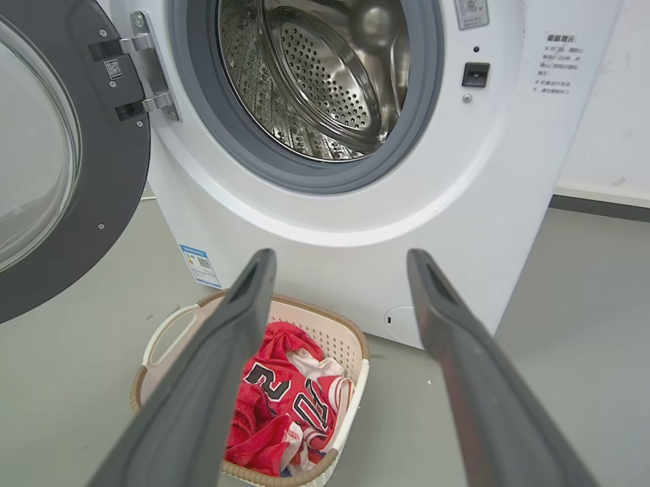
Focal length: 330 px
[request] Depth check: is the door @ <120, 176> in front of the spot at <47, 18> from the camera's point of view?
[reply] Nope
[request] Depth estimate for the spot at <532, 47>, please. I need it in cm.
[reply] Around 26.5cm
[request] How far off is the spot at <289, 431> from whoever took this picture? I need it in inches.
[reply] Around 17.0in
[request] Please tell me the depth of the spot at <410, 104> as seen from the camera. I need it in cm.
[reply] Around 35.2cm
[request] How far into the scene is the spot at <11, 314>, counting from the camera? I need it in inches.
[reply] Around 16.9in
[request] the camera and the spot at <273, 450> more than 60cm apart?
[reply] Nope
